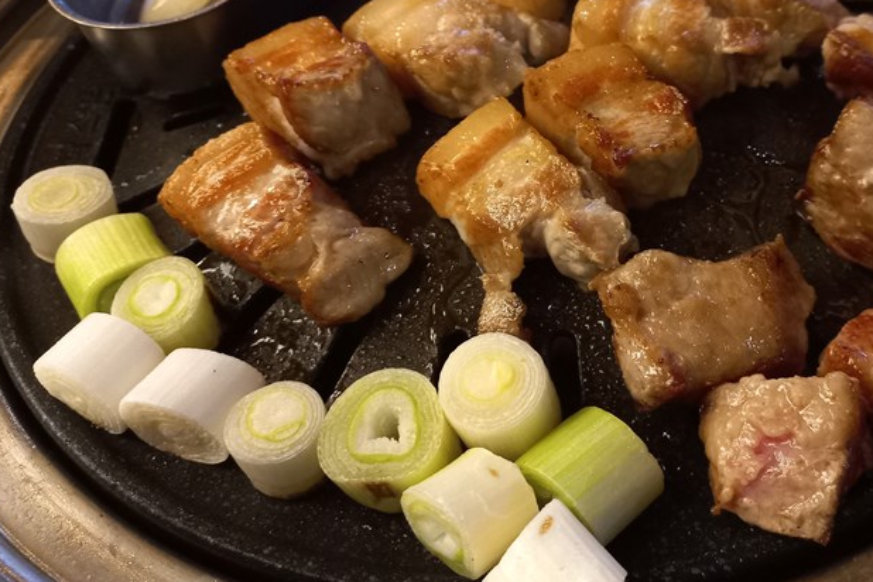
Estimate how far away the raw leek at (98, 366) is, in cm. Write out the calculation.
Edges: (33, 364), (126, 426)
Actual size ≈ 2.5 cm
Apparent size = √((126 − 33)² + (426 − 364)²) = 112 px
Focal length ≈ 1040 px
Depth = focal length × actual size / apparent size = 1040 × 2.5 / 112 = 23.2 cm
